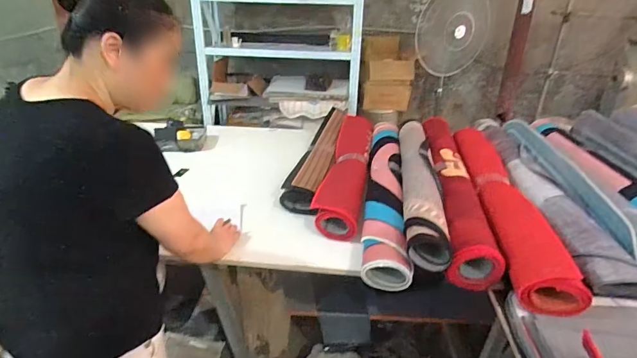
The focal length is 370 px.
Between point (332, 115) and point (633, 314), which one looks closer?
point (633, 314)

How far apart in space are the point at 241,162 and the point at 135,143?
904 mm

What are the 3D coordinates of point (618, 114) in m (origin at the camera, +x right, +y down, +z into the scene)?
(1.781, -0.384, 2.228)

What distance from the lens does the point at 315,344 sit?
5.341 ft

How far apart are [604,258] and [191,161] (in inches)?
57.13

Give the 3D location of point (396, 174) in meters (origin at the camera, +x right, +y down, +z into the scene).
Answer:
(0.302, -0.016, 1.452)

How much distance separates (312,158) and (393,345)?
0.907 m

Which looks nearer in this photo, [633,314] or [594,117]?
[633,314]

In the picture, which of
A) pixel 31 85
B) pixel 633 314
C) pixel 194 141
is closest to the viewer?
pixel 31 85

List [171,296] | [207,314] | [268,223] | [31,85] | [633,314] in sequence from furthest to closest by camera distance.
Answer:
[207,314], [171,296], [268,223], [633,314], [31,85]

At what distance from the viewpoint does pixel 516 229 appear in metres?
1.026

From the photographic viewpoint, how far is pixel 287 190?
1320 mm

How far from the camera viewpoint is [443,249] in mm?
915

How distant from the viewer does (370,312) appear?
5.513 ft

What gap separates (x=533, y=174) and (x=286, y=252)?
3.320ft

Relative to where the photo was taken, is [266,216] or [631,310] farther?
[266,216]

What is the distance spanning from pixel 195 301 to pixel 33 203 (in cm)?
94.0

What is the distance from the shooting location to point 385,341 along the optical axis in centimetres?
166.2

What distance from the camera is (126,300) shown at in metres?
0.766

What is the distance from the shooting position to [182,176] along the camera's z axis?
1.564m

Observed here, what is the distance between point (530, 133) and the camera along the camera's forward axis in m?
1.811

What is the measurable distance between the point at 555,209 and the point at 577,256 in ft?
0.774

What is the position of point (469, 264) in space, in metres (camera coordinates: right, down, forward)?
(0.390, 0.219, 0.966)
